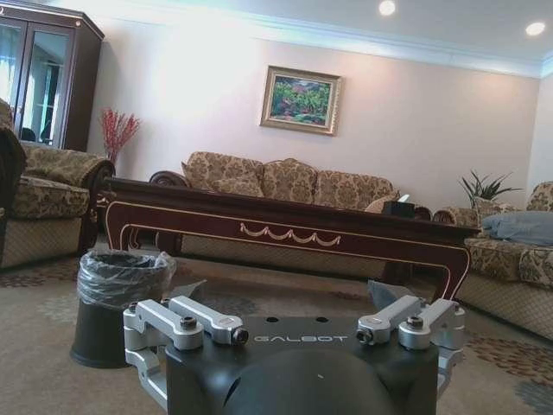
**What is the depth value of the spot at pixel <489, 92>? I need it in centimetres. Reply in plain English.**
Seen from the camera, the spot at pixel <489, 92> lies at a depth of 365.1 cm.

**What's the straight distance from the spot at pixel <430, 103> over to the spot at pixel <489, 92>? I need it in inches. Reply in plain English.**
Going straight from the spot at pixel <430, 103> to the spot at pixel <489, 92> covers 26.2 in.

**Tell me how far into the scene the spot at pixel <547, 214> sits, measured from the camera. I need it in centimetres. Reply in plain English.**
From the lens, the spot at pixel <547, 214> is about 201.9 cm away.

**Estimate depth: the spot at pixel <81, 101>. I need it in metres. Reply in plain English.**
The camera sees the spot at pixel <81, 101> at a depth of 3.345 m.

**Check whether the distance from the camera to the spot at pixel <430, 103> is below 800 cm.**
yes

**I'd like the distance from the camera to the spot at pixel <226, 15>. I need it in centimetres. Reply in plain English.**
In camera coordinates, the spot at pixel <226, 15> has a depth of 359.7 cm.

